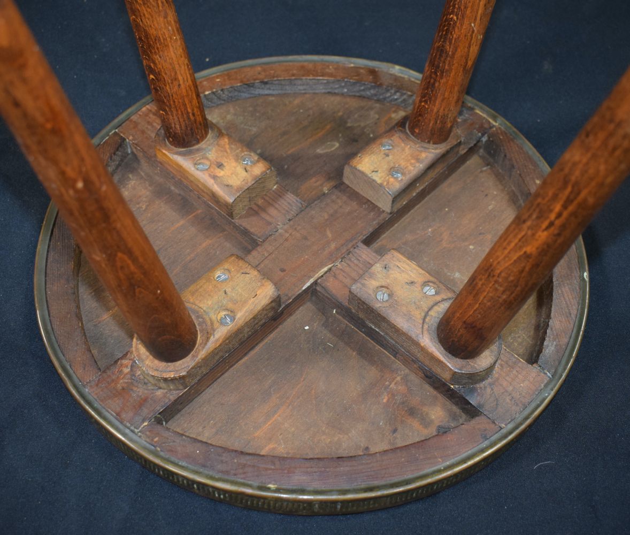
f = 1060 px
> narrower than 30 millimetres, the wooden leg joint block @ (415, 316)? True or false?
false
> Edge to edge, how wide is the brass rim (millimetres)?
approx. 279 millimetres
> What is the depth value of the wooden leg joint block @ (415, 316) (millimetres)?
approx. 598 millimetres
